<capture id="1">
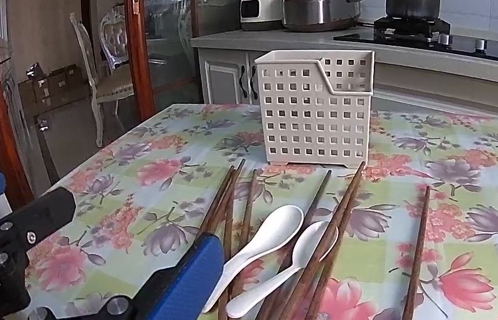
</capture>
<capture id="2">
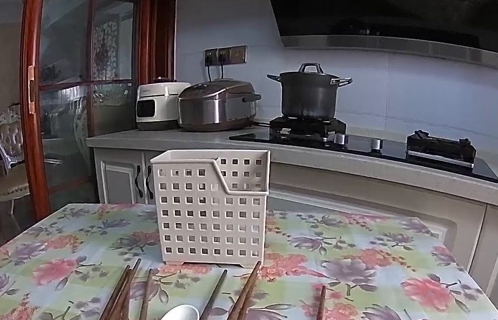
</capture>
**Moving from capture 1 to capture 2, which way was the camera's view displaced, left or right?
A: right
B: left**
A

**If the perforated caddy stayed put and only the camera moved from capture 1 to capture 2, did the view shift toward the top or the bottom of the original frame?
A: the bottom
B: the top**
B

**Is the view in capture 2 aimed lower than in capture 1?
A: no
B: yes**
A

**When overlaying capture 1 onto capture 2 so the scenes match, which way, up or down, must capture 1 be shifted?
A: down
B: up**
A

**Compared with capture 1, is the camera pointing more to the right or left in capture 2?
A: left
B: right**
B

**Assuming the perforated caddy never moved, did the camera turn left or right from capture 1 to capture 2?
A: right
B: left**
A

